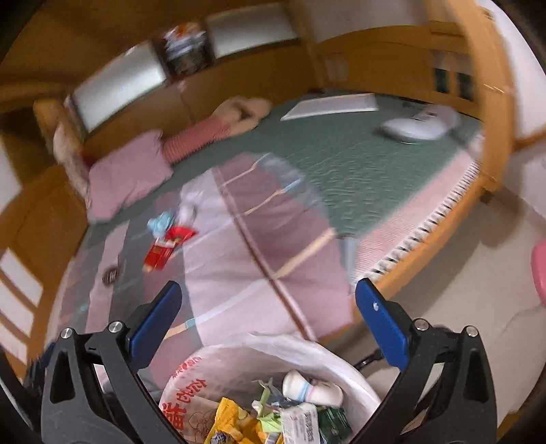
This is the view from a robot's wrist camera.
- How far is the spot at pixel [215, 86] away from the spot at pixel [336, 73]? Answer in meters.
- Straight line: 0.905m.
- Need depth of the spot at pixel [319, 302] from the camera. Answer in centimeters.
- 28.7cm from the camera.
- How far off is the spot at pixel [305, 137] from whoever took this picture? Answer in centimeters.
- It's roughly 75.9cm from the lens.
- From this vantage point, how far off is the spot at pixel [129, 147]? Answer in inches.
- The depth is 38.6in.
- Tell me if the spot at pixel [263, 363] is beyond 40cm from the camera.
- No.
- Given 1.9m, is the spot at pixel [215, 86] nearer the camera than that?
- Yes.
